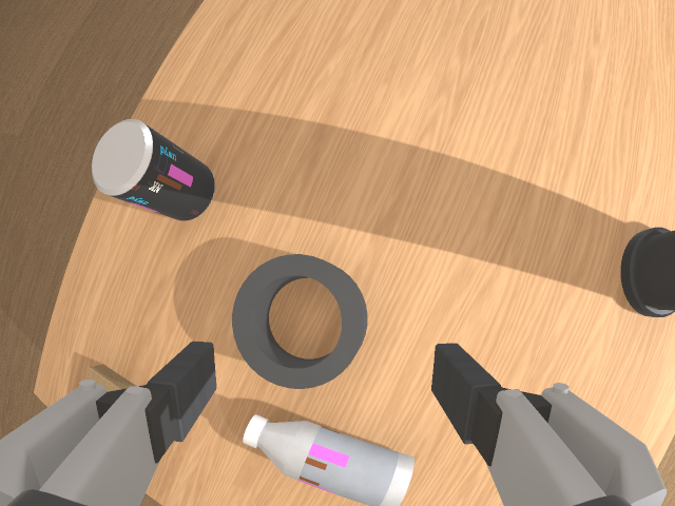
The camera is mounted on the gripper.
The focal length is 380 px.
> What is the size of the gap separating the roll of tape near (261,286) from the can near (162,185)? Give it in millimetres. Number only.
96
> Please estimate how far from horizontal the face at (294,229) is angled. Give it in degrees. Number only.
0
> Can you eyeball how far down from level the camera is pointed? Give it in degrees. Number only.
80
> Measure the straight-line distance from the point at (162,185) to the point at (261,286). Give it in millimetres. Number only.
118
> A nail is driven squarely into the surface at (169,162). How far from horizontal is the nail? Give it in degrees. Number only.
0
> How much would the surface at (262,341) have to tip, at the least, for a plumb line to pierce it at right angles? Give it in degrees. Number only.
89
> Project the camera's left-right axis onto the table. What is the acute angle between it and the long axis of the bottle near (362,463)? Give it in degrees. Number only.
18
